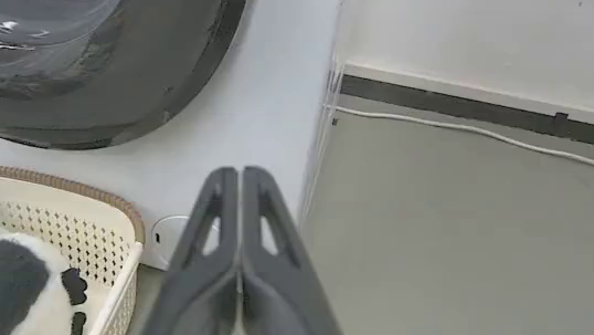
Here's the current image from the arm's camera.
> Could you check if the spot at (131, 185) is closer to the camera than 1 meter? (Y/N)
Y
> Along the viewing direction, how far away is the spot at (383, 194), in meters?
The camera is 0.90 meters from the spot at (383, 194).
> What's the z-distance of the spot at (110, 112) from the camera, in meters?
Somewhere near 0.47 meters.
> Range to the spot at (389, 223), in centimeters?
85 centimeters from the camera.
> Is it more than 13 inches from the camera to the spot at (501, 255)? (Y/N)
Y
